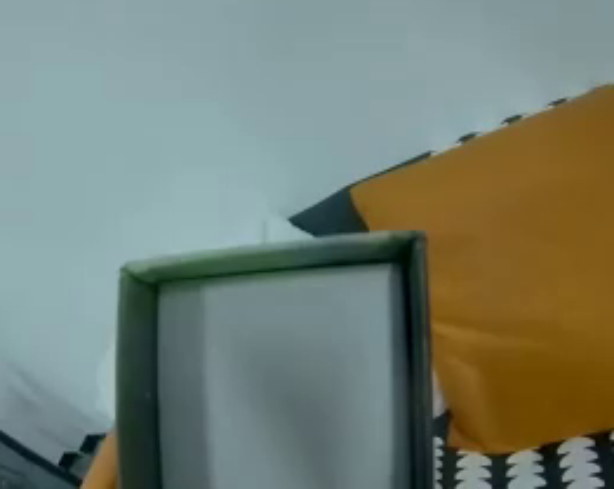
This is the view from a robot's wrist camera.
Which one is closer to the lens, the surface at (x=596, y=424) or the surface at (x=339, y=130), in this image? Answer in a sentence.
Answer:
Weighing the surface at (x=596, y=424) against the surface at (x=339, y=130) for camera distance, the nearer is the surface at (x=596, y=424).
Who is nearer to the camera, the surface at (x=189, y=323) or the surface at (x=530, y=306)? Answer in a sentence.
Answer:
Measured from the camera, the closer of the surface at (x=189, y=323) and the surface at (x=530, y=306) is the surface at (x=189, y=323).
What's farther from the viewpoint: the surface at (x=321, y=358) or the surface at (x=506, y=349)? Answer in a sentence.
Answer:
In terms of distance to the camera, between the surface at (x=321, y=358) and the surface at (x=506, y=349) the larger belongs to the surface at (x=506, y=349).
How far does the camera sit from the surface at (x=227, y=419)? Answer in a sentence.
Answer:
The distance between the camera and the surface at (x=227, y=419) comes out to 2.9 inches.
Could you tell me how far apart the surface at (x=506, y=349) and the surface at (x=189, y=323) really are? Answer in a sentence.
Answer:
The 3D distance between the surface at (x=506, y=349) and the surface at (x=189, y=323) comes to 14.6 inches.
